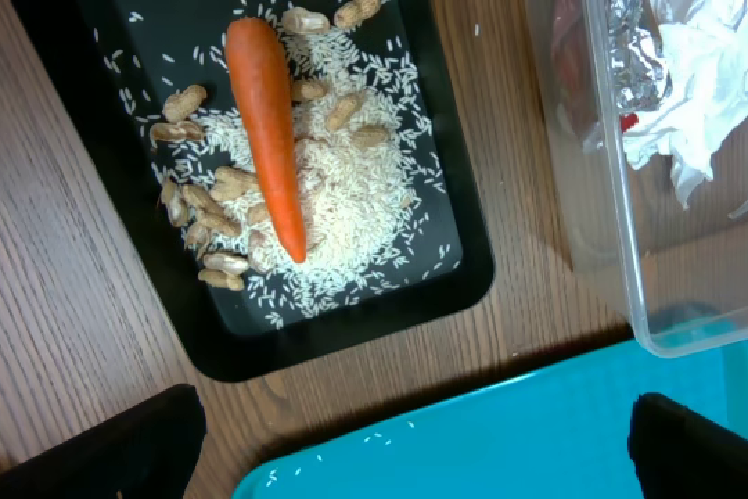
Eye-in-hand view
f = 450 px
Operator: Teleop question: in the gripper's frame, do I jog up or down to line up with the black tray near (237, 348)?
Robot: Down.
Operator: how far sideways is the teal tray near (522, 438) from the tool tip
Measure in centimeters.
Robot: 8.3 cm to the right.
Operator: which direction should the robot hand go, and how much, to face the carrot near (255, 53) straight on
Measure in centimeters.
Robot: 8.3 cm to the left, 6.2 cm up.
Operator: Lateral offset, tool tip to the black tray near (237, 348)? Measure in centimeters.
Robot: 11.8 cm to the left.
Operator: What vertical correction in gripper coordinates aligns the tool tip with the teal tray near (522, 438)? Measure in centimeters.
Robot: 21.7 cm down.
